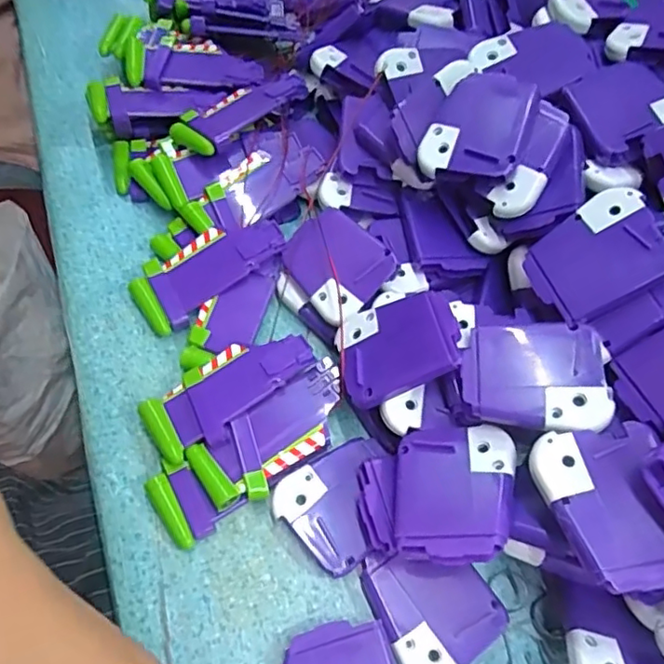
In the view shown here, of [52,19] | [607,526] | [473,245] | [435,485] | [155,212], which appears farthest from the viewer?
[52,19]

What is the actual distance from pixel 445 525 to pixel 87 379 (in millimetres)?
201

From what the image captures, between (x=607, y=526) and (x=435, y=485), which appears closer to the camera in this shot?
(x=607, y=526)

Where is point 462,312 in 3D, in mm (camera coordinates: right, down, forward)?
(66, -10, 296)

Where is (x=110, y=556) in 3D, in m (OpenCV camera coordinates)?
(-0.105, 0.106, 0.278)

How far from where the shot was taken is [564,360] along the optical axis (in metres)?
0.265

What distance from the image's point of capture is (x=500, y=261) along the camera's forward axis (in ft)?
1.094

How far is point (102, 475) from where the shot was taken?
0.967ft

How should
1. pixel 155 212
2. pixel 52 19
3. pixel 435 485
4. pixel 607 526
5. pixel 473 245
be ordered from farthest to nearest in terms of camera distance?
pixel 52 19 → pixel 155 212 → pixel 473 245 → pixel 435 485 → pixel 607 526

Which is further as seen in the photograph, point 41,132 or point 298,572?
point 41,132

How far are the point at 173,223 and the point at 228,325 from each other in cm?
7.9

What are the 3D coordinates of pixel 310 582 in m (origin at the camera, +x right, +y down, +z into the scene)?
(-0.010, 0.119, 0.279)

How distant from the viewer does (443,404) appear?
0.286 metres

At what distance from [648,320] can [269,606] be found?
0.219 m

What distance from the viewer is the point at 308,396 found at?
1.004ft

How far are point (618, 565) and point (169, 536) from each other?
7.72 inches

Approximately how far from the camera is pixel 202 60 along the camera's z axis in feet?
1.314

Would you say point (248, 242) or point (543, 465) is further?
point (248, 242)

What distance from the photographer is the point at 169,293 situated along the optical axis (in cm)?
33.1

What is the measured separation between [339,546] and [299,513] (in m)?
0.024

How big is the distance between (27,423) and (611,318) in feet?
2.270

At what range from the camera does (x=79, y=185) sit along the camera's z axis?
14.93 inches

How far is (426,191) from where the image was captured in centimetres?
34.6
